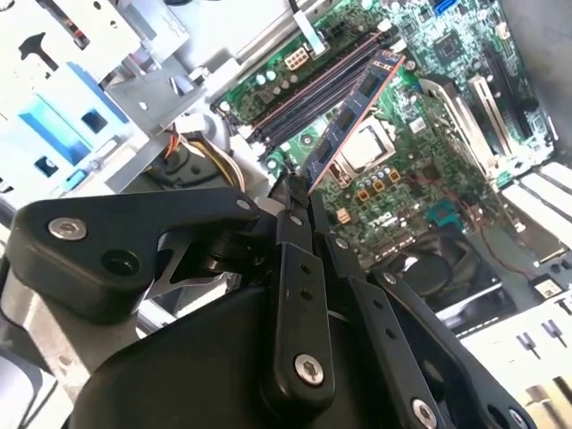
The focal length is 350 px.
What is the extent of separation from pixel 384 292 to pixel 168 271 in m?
0.059

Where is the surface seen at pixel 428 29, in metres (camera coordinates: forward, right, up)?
(0.302, 0.124, 0.159)

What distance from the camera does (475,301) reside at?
0.265m

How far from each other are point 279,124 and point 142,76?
0.436 ft

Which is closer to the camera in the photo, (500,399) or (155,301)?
(500,399)

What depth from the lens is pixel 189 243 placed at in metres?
0.096

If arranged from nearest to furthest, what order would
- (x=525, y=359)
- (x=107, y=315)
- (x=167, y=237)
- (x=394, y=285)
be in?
(x=107, y=315) → (x=167, y=237) → (x=394, y=285) → (x=525, y=359)

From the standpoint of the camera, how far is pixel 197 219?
9.3 cm

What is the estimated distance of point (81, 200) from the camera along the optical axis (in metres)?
0.077

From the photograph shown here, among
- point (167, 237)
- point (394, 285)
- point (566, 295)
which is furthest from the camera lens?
point (566, 295)

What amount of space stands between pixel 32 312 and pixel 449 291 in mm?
281

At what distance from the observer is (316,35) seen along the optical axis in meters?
0.288

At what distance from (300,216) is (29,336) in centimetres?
8.4

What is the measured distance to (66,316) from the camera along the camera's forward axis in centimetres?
6.5

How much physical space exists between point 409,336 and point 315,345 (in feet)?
0.137

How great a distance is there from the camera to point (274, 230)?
0.379 ft

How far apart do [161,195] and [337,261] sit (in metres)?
0.056

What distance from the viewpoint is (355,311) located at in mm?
87

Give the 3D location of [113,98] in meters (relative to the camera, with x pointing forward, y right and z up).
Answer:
(0.190, -0.093, 0.062)

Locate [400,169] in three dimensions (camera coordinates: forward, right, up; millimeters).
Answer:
(364, 119, 46)

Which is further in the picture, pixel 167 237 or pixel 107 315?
pixel 167 237

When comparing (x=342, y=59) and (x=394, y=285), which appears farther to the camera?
(x=342, y=59)

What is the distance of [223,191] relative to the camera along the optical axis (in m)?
0.112
